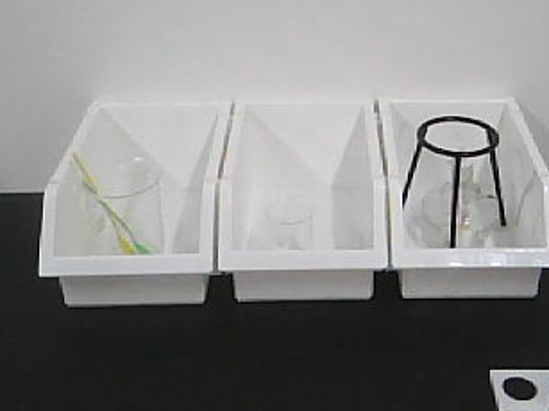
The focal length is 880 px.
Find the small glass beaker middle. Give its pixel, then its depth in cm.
(285, 229), 91.9 cm
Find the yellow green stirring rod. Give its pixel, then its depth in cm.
(127, 243), 90.5 cm
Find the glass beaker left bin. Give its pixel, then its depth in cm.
(117, 195), 98.4 cm
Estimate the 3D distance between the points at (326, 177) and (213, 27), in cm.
21.5
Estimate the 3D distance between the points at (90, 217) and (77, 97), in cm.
16.3
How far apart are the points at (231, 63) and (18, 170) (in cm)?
28.2
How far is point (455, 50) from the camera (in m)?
0.96
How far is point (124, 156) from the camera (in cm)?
98.1
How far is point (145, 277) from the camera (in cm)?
80.3
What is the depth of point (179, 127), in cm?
97.1
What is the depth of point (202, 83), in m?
0.97
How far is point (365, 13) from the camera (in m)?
0.94
